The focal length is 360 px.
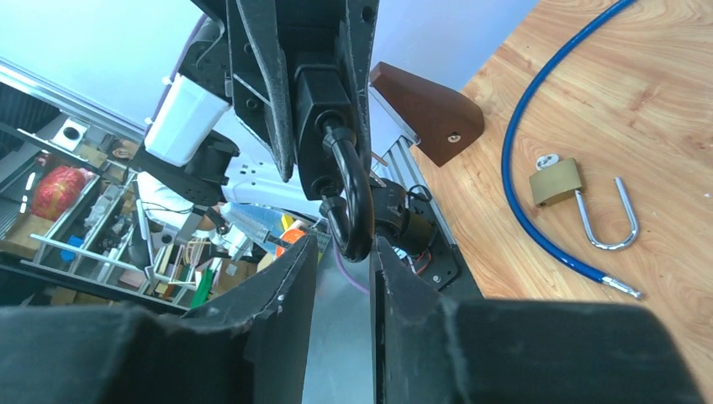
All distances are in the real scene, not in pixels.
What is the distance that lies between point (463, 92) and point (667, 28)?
1.056 ft

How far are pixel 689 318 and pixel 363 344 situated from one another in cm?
43.7

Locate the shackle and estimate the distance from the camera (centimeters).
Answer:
[353, 202], 12.7 centimeters

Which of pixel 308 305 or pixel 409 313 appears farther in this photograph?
pixel 308 305

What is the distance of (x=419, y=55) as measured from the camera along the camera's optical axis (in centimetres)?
71.0

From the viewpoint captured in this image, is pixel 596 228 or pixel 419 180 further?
pixel 419 180

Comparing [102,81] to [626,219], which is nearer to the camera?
[626,219]

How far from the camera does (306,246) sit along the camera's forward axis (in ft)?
0.41

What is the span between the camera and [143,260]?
67.7 cm

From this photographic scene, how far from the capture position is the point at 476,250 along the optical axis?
50.5cm

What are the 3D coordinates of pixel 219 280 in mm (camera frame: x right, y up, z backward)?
(-1147, -691, -3084)

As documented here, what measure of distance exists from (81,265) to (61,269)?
0.17 metres

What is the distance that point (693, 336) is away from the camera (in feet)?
0.94

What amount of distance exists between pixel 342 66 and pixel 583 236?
0.35 m

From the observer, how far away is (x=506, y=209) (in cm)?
49.3

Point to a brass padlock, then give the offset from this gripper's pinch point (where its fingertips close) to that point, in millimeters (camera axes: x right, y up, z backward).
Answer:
(554, 181), offset (249, 40, -283)

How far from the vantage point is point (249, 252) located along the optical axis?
61.73 inches

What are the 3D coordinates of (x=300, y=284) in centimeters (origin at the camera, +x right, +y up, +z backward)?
(-1.5, -2.5, -10.7)

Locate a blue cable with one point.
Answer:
(508, 145)

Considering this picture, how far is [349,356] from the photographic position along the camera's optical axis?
63.1 cm
